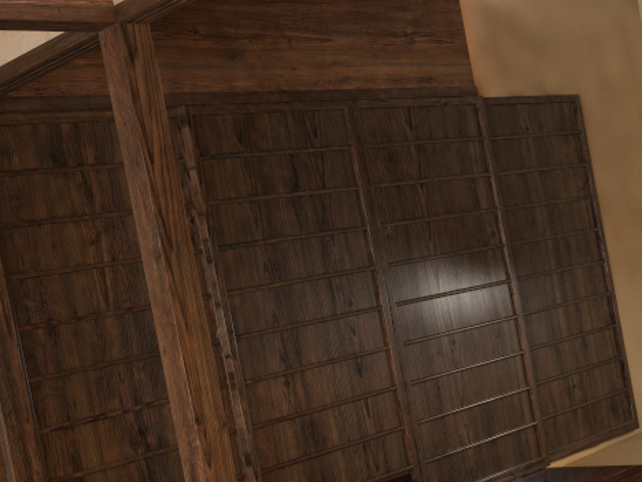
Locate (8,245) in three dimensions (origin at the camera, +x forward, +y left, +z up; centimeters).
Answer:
(463, 115, -2)

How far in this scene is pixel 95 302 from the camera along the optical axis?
15.8 feet

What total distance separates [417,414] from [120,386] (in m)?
1.60

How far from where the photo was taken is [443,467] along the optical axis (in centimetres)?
586

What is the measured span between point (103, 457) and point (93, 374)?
32 centimetres

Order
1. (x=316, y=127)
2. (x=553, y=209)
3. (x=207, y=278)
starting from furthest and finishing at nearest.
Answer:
(x=553, y=209) > (x=316, y=127) > (x=207, y=278)

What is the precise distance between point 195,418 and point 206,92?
79.9 inches

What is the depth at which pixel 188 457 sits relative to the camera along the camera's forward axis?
360cm

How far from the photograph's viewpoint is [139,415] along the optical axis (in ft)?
16.0

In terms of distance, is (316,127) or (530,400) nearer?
(316,127)

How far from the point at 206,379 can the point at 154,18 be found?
1060mm

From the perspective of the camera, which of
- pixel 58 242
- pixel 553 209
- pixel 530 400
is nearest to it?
pixel 58 242

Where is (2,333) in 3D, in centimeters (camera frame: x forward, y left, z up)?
(448, 114, -33)

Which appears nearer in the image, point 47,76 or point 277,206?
point 47,76

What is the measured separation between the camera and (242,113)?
17.6ft

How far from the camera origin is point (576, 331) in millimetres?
6777

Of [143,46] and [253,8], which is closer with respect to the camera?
[143,46]

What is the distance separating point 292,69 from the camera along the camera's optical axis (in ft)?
18.4

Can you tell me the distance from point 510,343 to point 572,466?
79cm

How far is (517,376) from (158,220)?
3205mm

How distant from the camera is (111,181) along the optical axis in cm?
496

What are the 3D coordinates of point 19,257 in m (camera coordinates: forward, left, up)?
(4.65, 1.11, -0.07)

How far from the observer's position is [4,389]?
445cm
